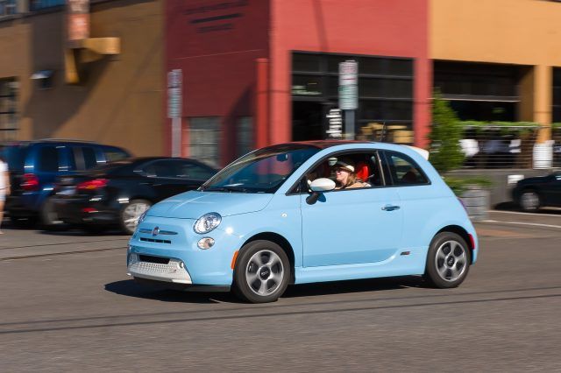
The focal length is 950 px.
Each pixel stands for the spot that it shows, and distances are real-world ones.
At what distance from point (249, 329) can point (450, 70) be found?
20.2 meters

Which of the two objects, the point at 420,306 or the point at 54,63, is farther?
the point at 54,63

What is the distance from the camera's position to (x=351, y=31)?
2334 centimetres

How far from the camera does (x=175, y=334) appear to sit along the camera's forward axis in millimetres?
7973

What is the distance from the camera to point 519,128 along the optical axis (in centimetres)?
2673

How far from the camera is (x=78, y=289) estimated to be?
35.0 ft

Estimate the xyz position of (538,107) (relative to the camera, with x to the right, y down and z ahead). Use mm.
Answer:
(7622, -2342, 28078)

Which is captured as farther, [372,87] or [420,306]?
[372,87]

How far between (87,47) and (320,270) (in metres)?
19.3

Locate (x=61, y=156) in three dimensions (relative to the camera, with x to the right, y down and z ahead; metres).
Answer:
(-4.30, -0.60, 18.72)

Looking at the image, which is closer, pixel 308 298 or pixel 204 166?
pixel 308 298

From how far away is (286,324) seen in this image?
27.8 feet

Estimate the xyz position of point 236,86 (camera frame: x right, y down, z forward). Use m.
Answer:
(-1.07, -2.43, 22.98)

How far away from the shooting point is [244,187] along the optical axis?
9.91 m

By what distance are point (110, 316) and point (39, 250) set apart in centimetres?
613

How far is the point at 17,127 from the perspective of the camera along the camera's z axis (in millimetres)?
32125

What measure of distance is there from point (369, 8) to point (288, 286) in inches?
557

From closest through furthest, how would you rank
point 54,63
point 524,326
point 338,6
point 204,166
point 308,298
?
point 524,326 → point 308,298 → point 204,166 → point 338,6 → point 54,63

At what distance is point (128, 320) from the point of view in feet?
28.3

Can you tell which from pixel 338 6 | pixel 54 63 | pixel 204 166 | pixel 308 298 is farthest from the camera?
pixel 54 63

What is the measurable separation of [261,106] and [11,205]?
6.59 meters

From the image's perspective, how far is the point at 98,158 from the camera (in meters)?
19.3

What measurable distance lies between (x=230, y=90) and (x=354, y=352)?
1635 cm
